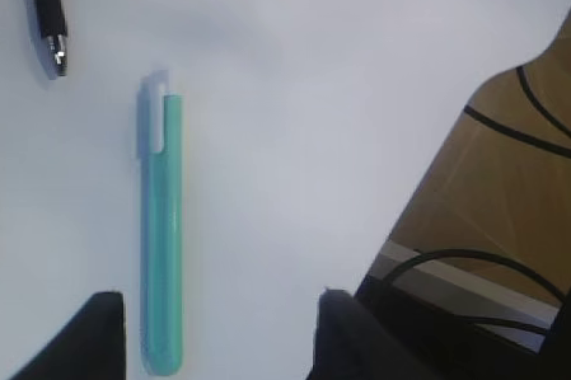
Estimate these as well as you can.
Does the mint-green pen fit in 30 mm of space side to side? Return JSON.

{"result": true}

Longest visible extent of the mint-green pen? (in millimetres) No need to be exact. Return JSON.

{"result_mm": 126}

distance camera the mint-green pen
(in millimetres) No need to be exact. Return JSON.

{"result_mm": 264}

